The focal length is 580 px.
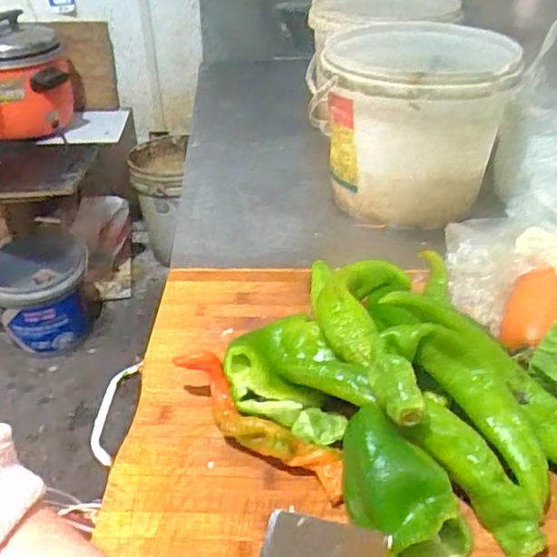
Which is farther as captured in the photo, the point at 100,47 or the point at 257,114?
the point at 100,47

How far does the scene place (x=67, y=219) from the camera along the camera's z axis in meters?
1.573

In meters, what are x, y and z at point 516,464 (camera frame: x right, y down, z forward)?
(0.161, 0.125, 0.393)

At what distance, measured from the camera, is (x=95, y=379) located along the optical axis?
163.2cm

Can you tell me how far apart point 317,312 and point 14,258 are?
1354 millimetres

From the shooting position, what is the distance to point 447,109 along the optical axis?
0.629m

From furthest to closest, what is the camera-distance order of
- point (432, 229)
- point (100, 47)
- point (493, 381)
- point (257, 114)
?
point (100, 47)
point (257, 114)
point (432, 229)
point (493, 381)

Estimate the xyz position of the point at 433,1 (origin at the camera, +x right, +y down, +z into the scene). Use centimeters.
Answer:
(23.3, -41.7, 87.7)

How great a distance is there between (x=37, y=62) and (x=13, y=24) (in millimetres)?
104

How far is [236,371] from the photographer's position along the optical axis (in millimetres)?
440

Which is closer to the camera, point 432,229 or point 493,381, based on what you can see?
point 493,381

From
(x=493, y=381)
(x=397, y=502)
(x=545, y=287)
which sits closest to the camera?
(x=397, y=502)

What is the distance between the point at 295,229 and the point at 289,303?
0.174 metres

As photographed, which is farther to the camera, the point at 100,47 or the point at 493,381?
the point at 100,47

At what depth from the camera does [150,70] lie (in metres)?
1.825

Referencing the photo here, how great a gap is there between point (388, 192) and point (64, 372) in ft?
4.111

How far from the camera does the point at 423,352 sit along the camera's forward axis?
0.420 metres

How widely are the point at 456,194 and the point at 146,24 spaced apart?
137.7cm

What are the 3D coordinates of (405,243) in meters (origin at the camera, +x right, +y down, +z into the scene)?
(0.155, -0.042, 0.708)

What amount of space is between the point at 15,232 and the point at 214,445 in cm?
135.1

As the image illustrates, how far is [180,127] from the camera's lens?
75.97 inches

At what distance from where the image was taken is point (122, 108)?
1864mm

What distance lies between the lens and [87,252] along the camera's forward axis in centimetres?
161.7
